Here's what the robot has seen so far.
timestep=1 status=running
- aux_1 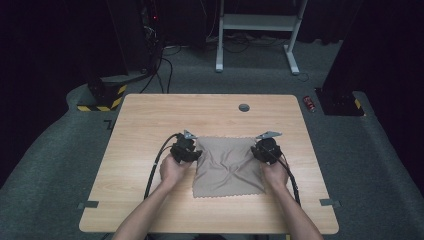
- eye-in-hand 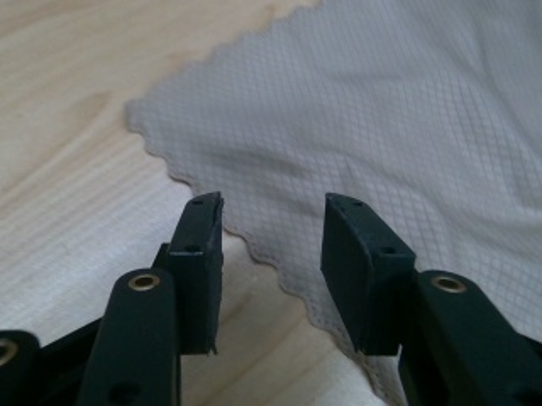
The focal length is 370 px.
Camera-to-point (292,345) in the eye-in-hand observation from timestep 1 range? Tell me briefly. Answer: Close to 112 millimetres.
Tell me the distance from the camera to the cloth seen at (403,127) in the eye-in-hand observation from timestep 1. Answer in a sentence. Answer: I'd estimate 148 millimetres.
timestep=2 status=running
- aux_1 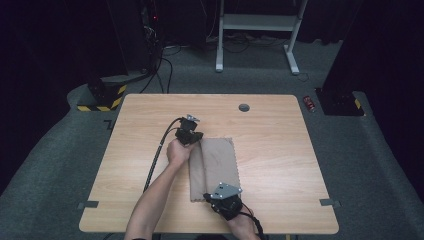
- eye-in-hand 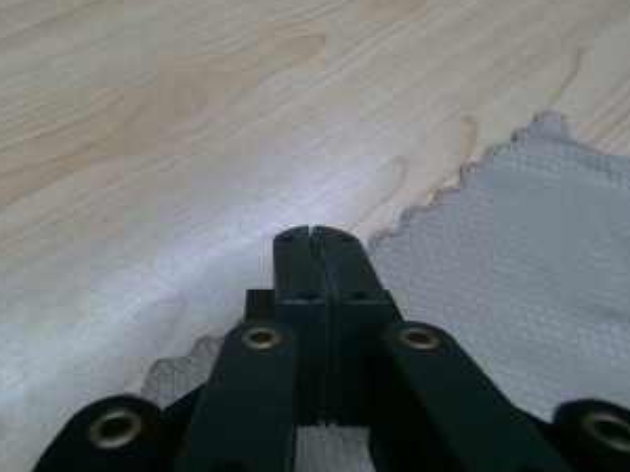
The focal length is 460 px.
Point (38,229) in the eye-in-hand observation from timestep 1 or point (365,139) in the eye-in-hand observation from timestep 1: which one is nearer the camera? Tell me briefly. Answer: Point (38,229) in the eye-in-hand observation from timestep 1, it seems.
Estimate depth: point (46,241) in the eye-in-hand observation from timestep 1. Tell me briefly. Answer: Depth: 114 millimetres.
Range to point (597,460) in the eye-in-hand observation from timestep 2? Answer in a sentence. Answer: It's 56 millimetres away.
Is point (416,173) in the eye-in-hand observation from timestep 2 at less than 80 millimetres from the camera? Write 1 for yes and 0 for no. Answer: 0
